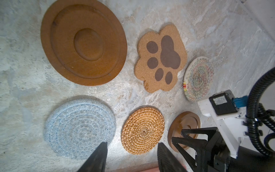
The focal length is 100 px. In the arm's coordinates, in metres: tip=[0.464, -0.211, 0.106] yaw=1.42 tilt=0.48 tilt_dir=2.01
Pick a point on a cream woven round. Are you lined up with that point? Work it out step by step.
Cream woven round: pixel (198, 78)
Where the gripper would land: (112, 111)
Offset right in the image ≈ 0.220 m
Offset up in the image ≈ 0.049 m
Image right, in the arm's axes = (cos(yaw), sin(yaw)) = (cos(1.42), sin(1.42)) = (0.150, 0.989)
Image up, in the arm's axes = (-sin(yaw), cos(yaw)) = (-0.989, 0.150)
Move = offset right * image right + offset up * image up = 0.220 * (0.150, 0.989) + 0.049 * (-0.989, 0.150) = (-0.015, 0.225) m
New position = tip + move = (0.464, -0.211) + (-0.015, 0.225) = (0.449, 0.014) m
Length of the move = sqrt((-0.015)^2 + 0.225^2) = 0.225 m
Lined up (within 0.02 m)? 0.225 >= 0.02, so no
